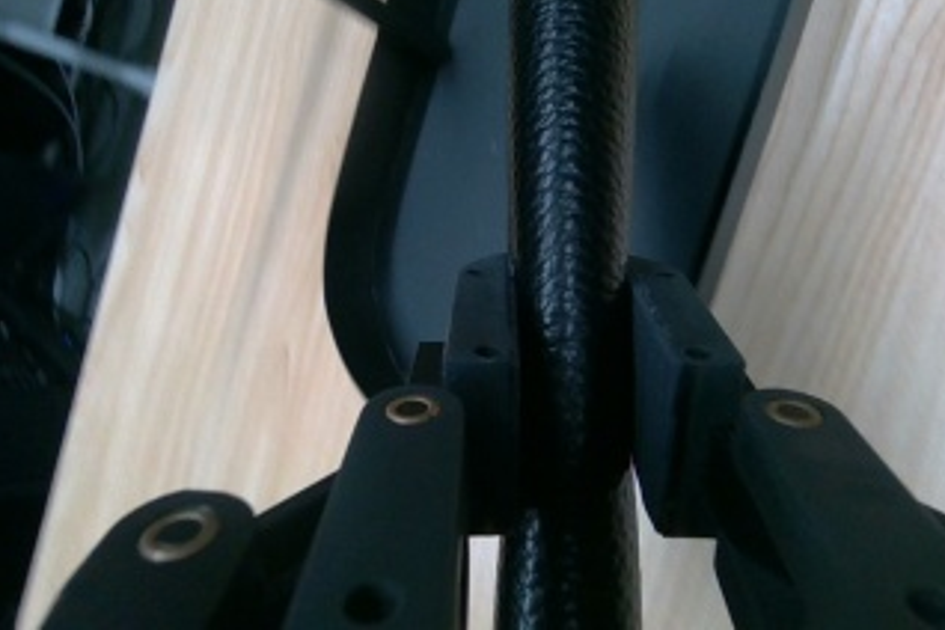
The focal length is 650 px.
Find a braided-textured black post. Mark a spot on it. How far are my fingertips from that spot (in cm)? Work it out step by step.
Where the fingertips would meet: pixel (557, 316), depth ≈ 11.4 cm
Braided-textured black post: pixel (572, 141), depth ≈ 9.7 cm
Forward = object depth - fingertip depth = 9.7 - 11.4 = -1.7 cm
Right of the fingertips ≈ 0.1 cm
Down from the fingertips ≈ -2.7 cm
Total distance = sqrt(forward^2 + right^2 + down^2) = sqrt((-1.7)^2 + 0.1^2 + (-2.7)^2) = 3.2 cm
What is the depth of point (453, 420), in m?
0.071
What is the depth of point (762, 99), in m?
0.211
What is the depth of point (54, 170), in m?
1.355
